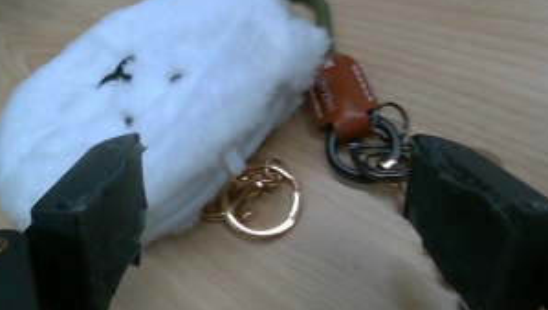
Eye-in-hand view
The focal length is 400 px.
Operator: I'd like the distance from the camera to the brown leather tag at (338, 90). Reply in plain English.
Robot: In this image, the depth of the brown leather tag at (338, 90) is roughly 159 mm.
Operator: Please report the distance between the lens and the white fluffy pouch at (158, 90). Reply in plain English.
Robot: The white fluffy pouch at (158, 90) has a depth from the camera of 154 mm.
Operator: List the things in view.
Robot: In view are a white fluffy pouch, a gold-coloured key ring with a chain, a brown leather tag with dark metal rings, part of a green loop, a wood-grain surface and two dark gripper jaws.
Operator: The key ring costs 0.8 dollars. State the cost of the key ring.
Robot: 0.8 dollars
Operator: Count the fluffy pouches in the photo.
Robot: There is one fluffy pouch.
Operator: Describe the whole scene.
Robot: A white fluffy pouch with small dark face-like markings lies on a light wood-grain surface, with a gold-coloured ring and chain beside it. To its right is a brown leather tag attached to dark metal rings. Two dark gripper jaws reach in from the lower left and right edges.
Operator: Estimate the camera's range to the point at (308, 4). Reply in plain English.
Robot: Measured from the camera, the point at (308, 4) is 203 mm away.
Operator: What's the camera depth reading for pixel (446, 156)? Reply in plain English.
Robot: The distance from the camera to pixel (446, 156) is 86 mm.
